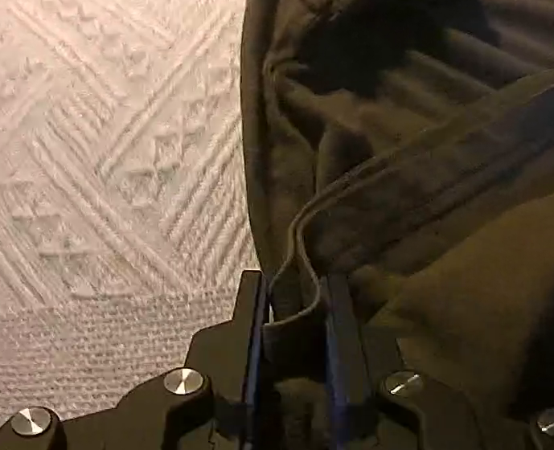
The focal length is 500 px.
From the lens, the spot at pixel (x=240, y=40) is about 18.4 centimetres away.
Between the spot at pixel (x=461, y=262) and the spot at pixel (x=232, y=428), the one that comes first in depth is the spot at pixel (x=232, y=428).
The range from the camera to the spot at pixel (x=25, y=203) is 14.4 centimetres.
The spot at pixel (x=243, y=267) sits 14.2 centimetres from the camera.
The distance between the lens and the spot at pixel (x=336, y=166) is 14.9 centimetres.
